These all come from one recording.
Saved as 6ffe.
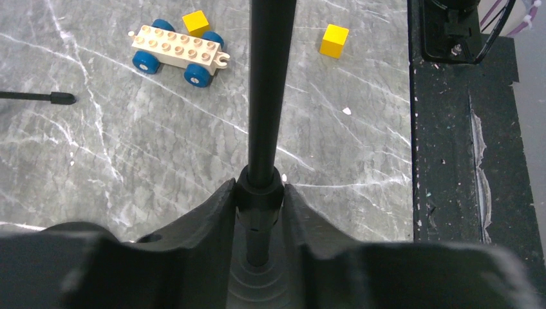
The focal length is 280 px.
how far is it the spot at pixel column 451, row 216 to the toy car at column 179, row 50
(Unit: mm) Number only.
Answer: 336
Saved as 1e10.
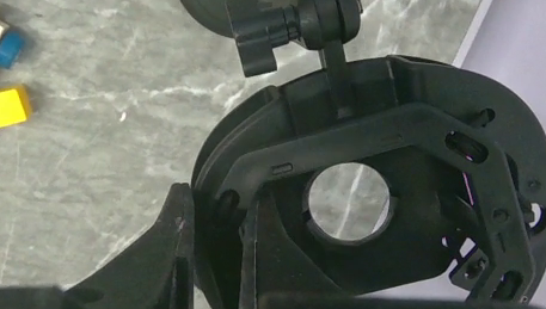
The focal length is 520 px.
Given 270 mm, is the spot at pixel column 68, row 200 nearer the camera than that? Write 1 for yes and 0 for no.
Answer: 0
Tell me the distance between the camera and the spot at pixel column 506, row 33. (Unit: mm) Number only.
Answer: 479
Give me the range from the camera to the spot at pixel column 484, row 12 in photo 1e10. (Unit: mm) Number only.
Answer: 481
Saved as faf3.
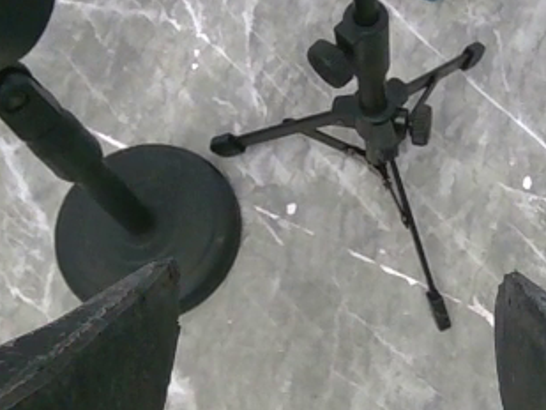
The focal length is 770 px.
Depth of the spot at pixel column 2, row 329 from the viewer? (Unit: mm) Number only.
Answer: 468
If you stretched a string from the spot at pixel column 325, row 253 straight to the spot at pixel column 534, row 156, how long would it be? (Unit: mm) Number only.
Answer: 140
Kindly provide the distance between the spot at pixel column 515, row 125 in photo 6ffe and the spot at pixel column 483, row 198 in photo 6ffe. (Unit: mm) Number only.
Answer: 99
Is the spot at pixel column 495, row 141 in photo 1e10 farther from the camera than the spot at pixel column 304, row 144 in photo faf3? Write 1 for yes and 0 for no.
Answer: 0
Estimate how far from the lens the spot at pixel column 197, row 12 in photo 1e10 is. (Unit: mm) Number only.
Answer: 392
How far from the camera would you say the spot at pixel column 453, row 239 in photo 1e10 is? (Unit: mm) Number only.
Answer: 165
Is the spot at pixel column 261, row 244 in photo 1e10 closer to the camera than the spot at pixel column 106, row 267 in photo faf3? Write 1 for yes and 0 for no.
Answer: 1
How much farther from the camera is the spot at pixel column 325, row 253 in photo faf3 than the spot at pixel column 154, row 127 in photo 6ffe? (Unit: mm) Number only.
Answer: 142
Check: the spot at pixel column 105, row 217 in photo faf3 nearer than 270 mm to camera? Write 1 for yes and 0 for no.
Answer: 0
